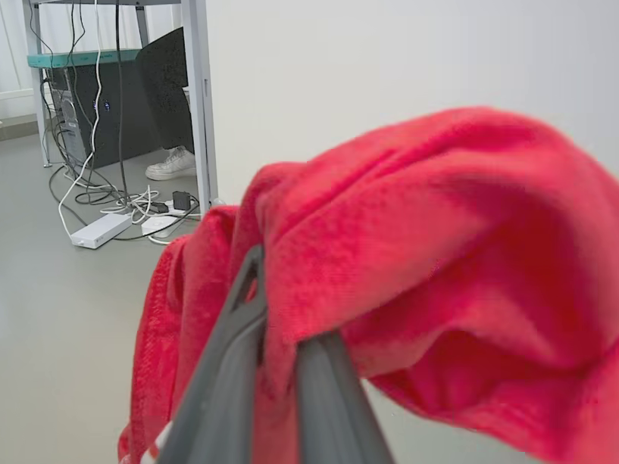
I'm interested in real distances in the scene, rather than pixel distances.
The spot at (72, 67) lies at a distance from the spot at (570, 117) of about 168 cm.
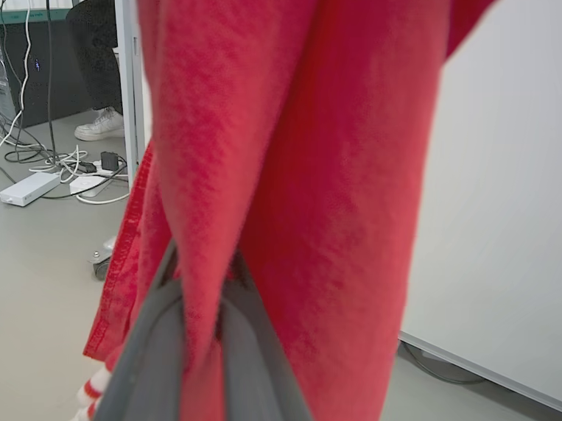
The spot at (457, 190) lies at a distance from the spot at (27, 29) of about 170 cm.
